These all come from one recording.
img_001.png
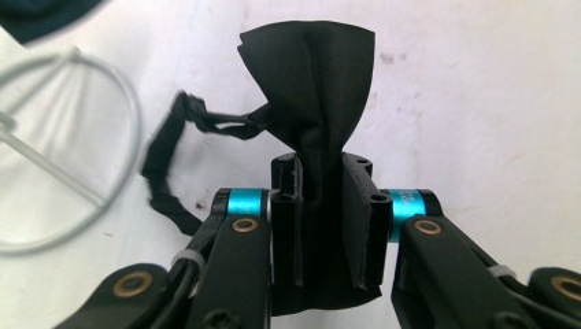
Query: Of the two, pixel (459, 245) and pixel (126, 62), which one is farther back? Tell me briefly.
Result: Pixel (126, 62) is deeper.
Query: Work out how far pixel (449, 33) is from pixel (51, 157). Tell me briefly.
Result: ~27.0 centimetres
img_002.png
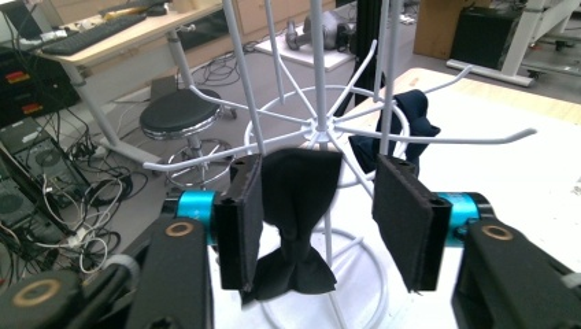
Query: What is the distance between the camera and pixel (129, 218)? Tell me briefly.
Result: It's about 131.6 centimetres away.
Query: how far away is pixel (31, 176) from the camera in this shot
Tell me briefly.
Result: Close to 124.2 centimetres.
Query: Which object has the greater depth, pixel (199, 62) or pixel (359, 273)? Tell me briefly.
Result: I'd go with pixel (199, 62).
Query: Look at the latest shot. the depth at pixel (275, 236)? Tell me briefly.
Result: I'd say 37.6 centimetres.
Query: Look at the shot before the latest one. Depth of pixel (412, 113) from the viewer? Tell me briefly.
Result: Somewhere near 17.6 centimetres.
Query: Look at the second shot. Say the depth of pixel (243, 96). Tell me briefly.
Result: About 209.3 centimetres.
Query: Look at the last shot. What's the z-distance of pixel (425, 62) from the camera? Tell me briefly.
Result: Somewhere near 211.0 centimetres.
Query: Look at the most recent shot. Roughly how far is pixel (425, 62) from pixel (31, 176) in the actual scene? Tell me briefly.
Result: ~236.1 centimetres
